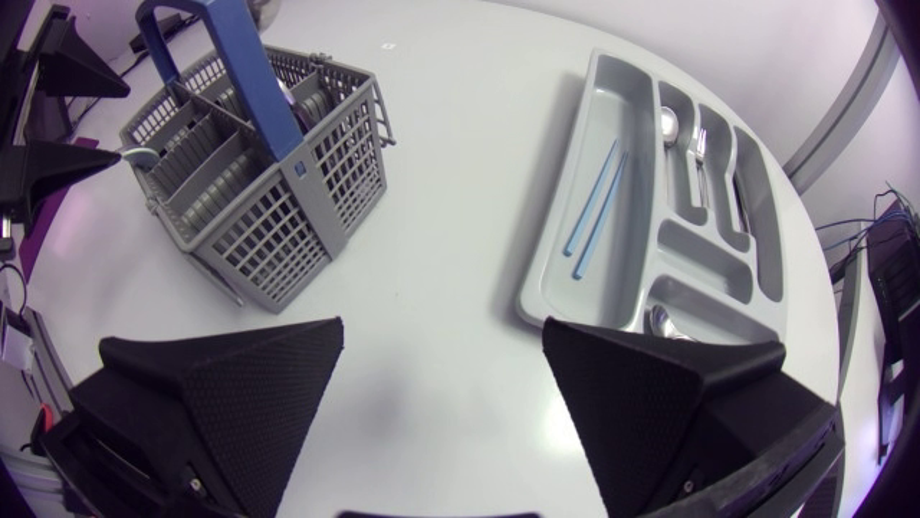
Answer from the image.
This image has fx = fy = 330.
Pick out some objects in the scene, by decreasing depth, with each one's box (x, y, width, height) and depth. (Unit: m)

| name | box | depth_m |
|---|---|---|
| silver spoon | [661, 106, 17, 42] | 0.329 |
| gray cutlery tray | [519, 50, 267, 294] | 0.222 |
| silver spoon | [648, 305, 49, 37] | 0.213 |
| silver spoon | [277, 78, 33, 56] | 0.200 |
| gray plastic cutlery basket | [121, 47, 274, 265] | 0.160 |

